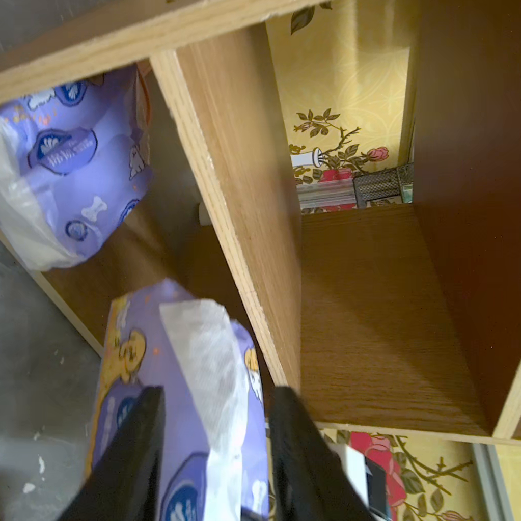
Input: Relative to the TCP, is the lavender tissue pack at column 177, row 345 off to the right?
Output: No.
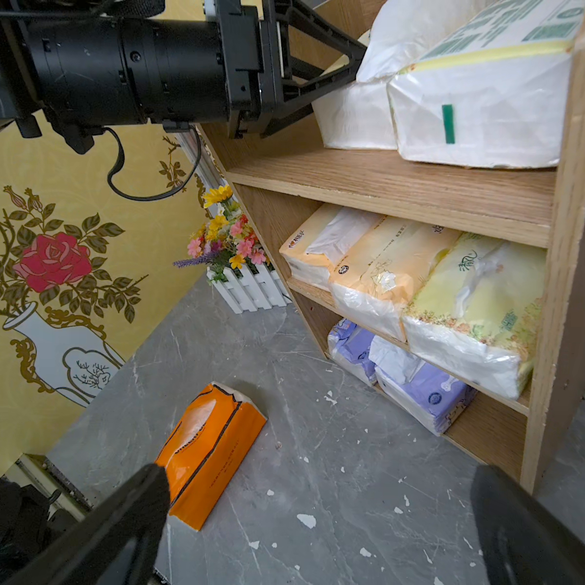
Input: Relative to the TCP, is the orange pack at column 221, row 423 off to the right?
Output: No.
